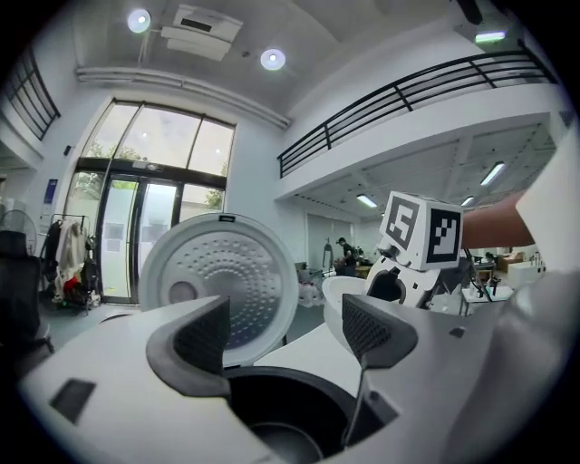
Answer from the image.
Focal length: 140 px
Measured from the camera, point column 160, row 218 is 230.3 centimeters away.
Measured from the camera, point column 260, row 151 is 368.4 centimeters away.
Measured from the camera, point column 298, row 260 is 422.7 centimeters away.
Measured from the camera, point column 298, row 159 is 343.8 centimeters away.
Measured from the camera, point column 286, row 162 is 374.5 centimeters away.
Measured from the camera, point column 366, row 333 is 10.2 centimeters away.
